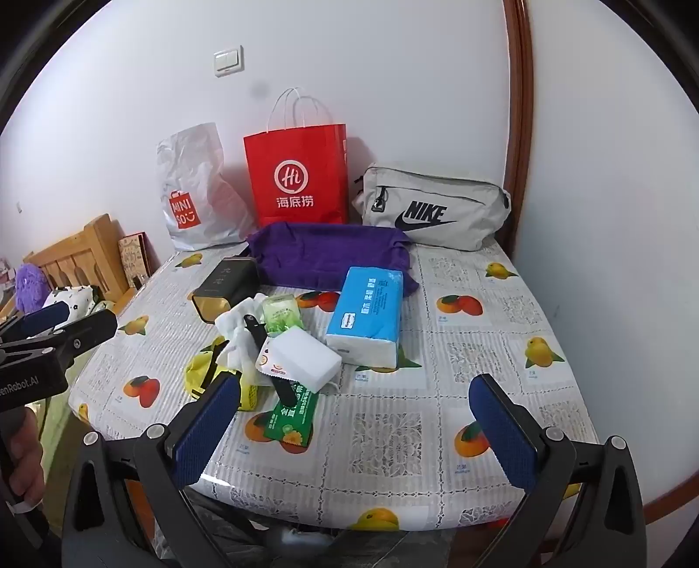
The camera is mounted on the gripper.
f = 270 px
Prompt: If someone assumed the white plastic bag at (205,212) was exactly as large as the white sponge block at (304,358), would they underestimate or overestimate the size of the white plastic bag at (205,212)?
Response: Underestimate

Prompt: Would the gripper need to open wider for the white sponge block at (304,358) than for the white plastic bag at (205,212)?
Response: No

